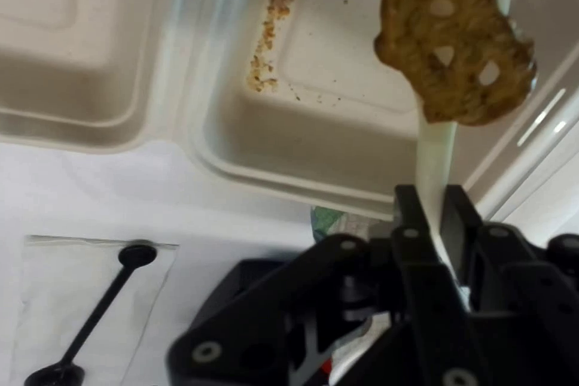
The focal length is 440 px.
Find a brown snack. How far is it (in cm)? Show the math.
Position in the image: (468, 27)
Opposite edges: (401, 71), (498, 9)
Size in pixels = √((498 - 401)² + (71 - 9)²) = 115 px
Physical size ≈ 3.4 cm
Distance from the camera = focal length × physical size / size in pixels = 440 × 3.4 / 115 = 13.0 cm
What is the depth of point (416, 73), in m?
0.143
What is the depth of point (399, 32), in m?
0.138
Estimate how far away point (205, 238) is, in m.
0.290
